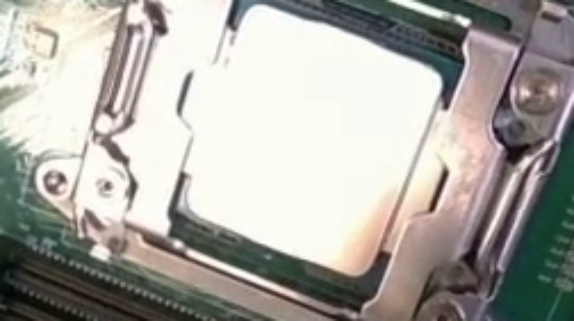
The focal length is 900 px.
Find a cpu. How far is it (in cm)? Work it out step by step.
Pixel: (310, 140)
Edge pixels: (191, 90), (407, 180)
Size in pixels = √((407 - 191)² + (180 - 90)²) = 234 px
Physical size ≈ 4.3 cm
Depth = focal length × physical size / size in pixels = 900 × 4.3 / 234 = 16.5 cm
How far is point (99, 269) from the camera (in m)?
0.186
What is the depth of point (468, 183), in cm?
16.0
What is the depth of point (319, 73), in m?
0.160
